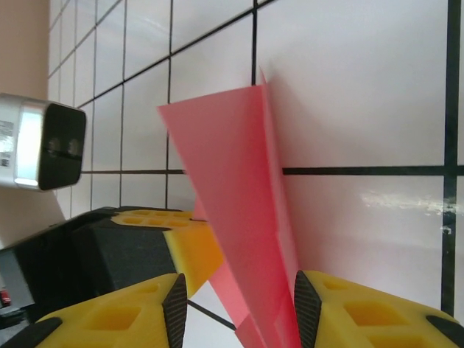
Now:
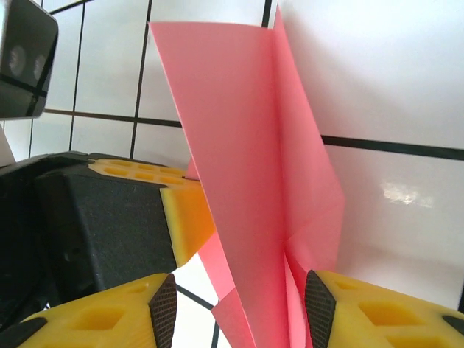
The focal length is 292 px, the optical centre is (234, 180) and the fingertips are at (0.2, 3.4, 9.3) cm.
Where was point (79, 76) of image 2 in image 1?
[123, 141]
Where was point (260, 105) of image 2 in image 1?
[250, 151]
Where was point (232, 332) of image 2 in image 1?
out of view
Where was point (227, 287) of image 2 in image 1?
[242, 314]
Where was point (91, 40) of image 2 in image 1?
[130, 112]
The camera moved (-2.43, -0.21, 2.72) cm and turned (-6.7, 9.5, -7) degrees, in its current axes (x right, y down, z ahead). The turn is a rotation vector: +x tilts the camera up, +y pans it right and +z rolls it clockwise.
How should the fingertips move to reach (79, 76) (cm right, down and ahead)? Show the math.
Same point in image 1: (123, 141)
Lens distortion: small, but there's too little parallax to triangulate reliably
Depth ≈ 26.2 cm
Right of the camera ≈ -14.1 cm
Down from the camera ≈ -9.4 cm
From the fingertips = (right, down, depth) - fingertips = (-14.1, -9.4, 26.2) - (0.2, 3.4, 9.3) = (-14.3, -12.8, 16.9) cm
If I closed now, would that point be between the fingertips? no
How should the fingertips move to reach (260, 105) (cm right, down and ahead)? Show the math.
Same point in image 1: (250, 151)
Lens distortion: small
With the camera's turn undone = (250, 151) rotated by (6.7, -9.5, 7) degrees = (207, 115)
Shift in x = 207 - 260 = -53 px
Pixels from centre = 207 - 234 = -27 px
Depth = (focal length · move right - pixels from centre · move ahead) / shift = (292 · (-2.43) - (-27) · 2.72) / (-53) = (-709.56 - (-73.44)) / (-53) = -636.12 / (-53) = 12.0 cm
Right of the camera = (x - centre x) · depth / focal length = (260 - 234) · 12.0 / 292 = 1.1 cm
Down from the camera = (y - centre y) · depth / focal length = (105 - 180) · 12.0 / 292 = -3.1 cm
From the fingertips = (right, down, depth) - fingertips = (1.1, -3.1, 12.0) - (0.2, 3.4, 9.3) = (0.9, -6.5, 2.7) cm
If I closed now, would that point be between the fingertips? no
